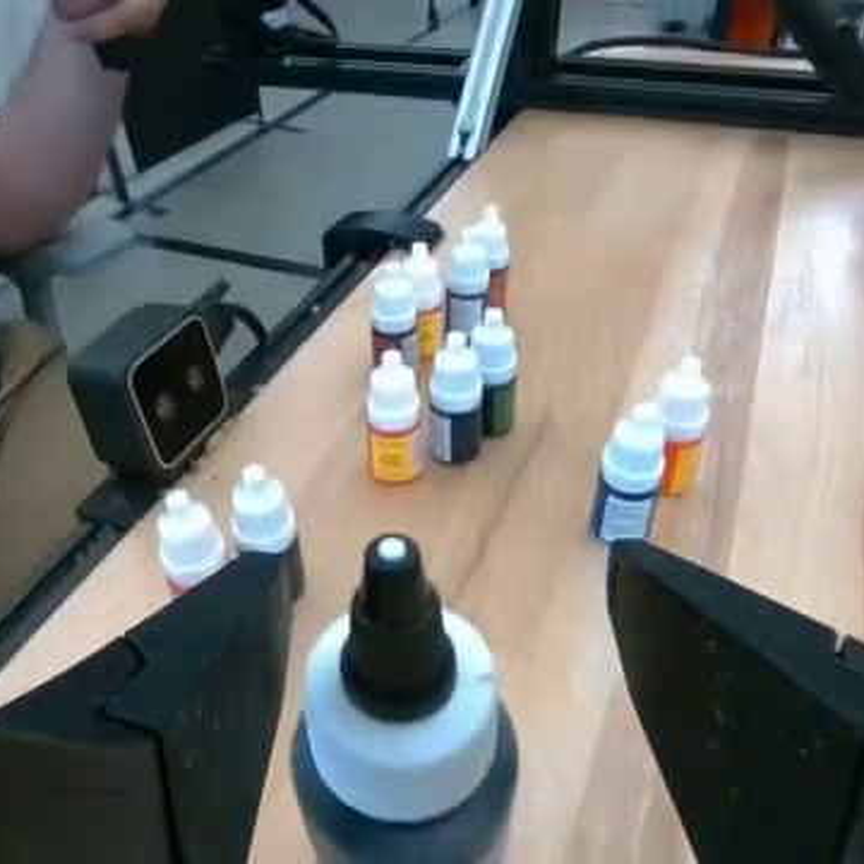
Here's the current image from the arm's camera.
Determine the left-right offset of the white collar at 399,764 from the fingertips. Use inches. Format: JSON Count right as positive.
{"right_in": -0.3}

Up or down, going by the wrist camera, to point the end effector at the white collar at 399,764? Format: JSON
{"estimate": "down"}

